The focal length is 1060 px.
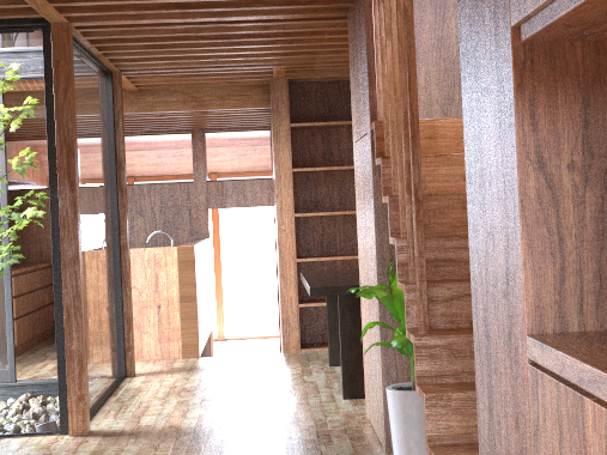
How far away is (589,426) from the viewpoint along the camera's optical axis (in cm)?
179

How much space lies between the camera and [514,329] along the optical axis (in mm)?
2301

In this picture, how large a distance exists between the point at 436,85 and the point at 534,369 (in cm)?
414

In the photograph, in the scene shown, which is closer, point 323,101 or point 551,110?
point 551,110

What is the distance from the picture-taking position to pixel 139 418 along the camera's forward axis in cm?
637

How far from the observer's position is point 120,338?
7.98 metres

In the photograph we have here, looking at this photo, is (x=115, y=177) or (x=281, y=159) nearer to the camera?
(x=115, y=177)

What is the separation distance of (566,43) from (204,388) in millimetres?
5486

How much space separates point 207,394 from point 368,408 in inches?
58.7

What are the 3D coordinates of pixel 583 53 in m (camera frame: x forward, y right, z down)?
(2.20, 0.59, -0.36)

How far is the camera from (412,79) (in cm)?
399

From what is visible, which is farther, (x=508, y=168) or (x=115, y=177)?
(x=115, y=177)

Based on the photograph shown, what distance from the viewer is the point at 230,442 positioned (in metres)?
5.58

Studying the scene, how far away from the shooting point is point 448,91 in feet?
20.1

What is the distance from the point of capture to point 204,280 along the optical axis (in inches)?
395

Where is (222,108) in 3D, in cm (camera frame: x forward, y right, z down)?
(930, -71, -104)

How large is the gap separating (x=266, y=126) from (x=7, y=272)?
4.09 metres

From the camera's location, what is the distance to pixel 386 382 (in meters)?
5.15

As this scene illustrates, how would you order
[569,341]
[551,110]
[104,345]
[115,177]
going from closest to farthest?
1. [569,341]
2. [551,110]
3. [104,345]
4. [115,177]

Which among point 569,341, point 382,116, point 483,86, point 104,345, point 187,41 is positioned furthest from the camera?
point 104,345

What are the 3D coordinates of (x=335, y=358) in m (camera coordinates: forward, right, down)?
(8.02, 0.25, 0.99)

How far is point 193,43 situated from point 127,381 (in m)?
2.54

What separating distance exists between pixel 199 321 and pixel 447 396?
218 inches
